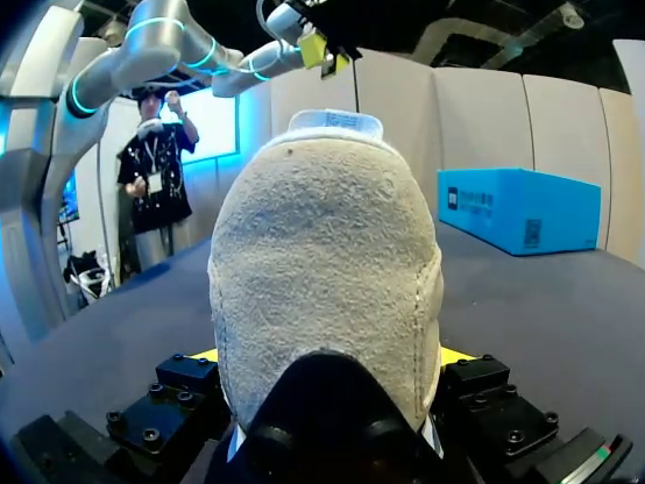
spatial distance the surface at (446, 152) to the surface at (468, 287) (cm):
181.7
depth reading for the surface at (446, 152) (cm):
166.5
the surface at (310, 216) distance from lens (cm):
6.5
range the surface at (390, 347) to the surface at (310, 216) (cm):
4.1
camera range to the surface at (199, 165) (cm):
183.7
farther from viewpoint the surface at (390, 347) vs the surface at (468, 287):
surface at (468, 287)
